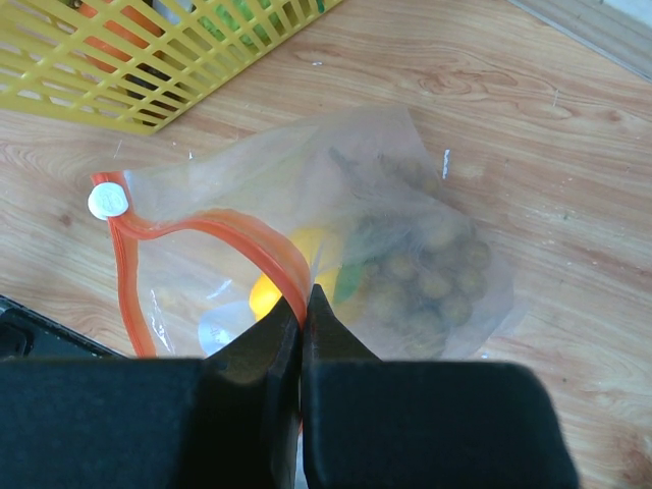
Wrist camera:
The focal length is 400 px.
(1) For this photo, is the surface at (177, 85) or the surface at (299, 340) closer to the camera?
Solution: the surface at (299, 340)
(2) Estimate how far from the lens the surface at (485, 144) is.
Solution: 34.4 cm
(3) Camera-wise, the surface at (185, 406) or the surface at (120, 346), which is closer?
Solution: the surface at (185, 406)
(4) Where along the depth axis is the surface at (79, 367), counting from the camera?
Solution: 3.3 cm
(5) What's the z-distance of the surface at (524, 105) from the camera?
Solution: 33.7 cm
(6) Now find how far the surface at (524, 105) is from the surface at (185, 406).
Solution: 37.9 cm
